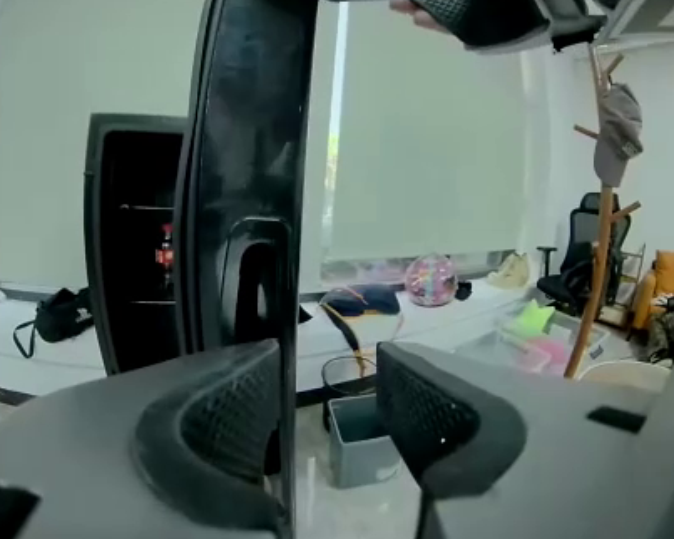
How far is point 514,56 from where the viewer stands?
53.75 inches

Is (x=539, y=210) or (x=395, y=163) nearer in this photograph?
(x=395, y=163)

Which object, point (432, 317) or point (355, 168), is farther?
point (432, 317)

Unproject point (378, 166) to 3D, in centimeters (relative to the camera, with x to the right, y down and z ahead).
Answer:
(20.9, -49.8, 115.4)

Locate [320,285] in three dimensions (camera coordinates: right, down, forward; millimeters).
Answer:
(-80, 77, 1221)

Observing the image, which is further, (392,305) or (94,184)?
(392,305)

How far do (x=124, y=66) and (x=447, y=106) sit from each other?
163.9 cm

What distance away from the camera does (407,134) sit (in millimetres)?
1166

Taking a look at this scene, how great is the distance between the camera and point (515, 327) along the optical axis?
1478 millimetres

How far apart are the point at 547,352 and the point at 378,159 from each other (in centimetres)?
143.6

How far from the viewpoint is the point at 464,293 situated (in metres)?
1.396

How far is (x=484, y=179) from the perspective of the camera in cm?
149.4

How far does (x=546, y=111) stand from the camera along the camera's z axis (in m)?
1.578

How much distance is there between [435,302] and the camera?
1286 mm

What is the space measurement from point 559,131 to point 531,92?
0.456m

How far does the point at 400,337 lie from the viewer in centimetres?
118.1

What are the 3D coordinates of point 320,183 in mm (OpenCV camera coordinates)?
(-74, -379, 1064)

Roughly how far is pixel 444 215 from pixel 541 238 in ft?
3.748

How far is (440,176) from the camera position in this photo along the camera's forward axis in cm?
132.9

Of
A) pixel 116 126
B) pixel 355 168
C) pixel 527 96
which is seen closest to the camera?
pixel 116 126

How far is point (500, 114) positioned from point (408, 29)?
0.939m

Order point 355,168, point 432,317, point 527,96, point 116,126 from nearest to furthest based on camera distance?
point 116,126
point 355,168
point 432,317
point 527,96

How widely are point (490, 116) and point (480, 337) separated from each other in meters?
1.474
